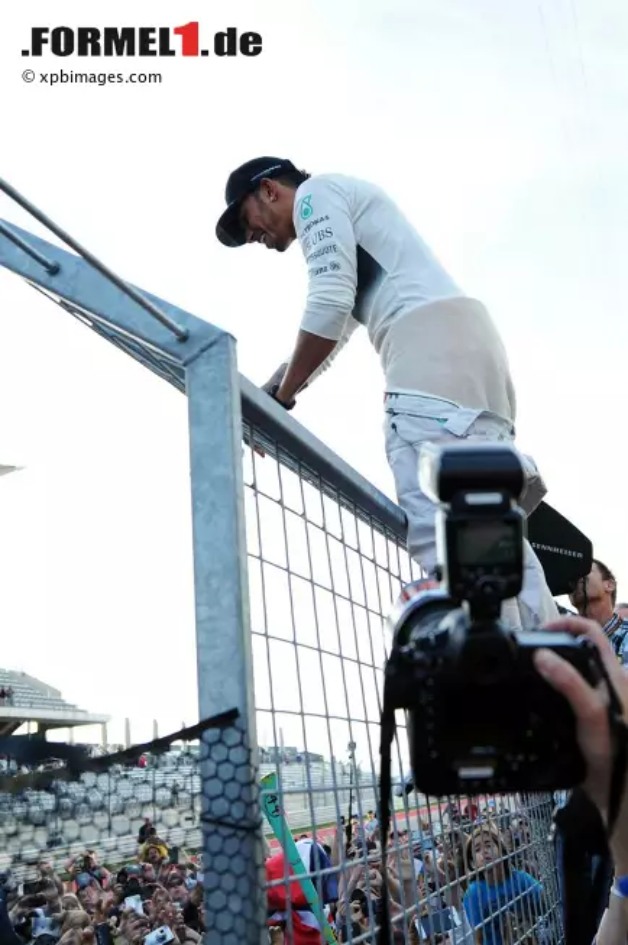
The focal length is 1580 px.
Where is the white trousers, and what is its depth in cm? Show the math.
Location: (423, 513)
Endpoints: (400, 394), (541, 623)
Size in pixels = √((541 - 400)² + (623 - 394)²) = 269 px
Physical size ≈ 55.4 cm
Distance from the camera = focal length × physical size / size in pixels = 1580 × 55.4 / 269 = 325.4 cm
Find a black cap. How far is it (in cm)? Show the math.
Location: (242, 190)
Endpoints: (219, 239), (269, 158)
Size in pixels = √((269 - 219)² + (239 - 158)²) = 95 px
Physical size ≈ 21.3 cm
Distance from the camera = focal length × physical size / size in pixels = 1580 × 21.3 / 95 = 354.3 cm
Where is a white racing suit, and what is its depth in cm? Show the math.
Location: (410, 348)
Endpoints: (327, 174), (540, 621)
Size in pixels = √((540 - 327)² + (621 - 174)²) = 495 px
Physical size ≈ 103.8 cm
Distance from the camera = focal length × physical size / size in pixels = 1580 × 103.8 / 495 = 331.3 cm
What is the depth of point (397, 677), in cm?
212.0
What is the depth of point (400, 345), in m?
3.32
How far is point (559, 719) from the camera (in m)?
2.13
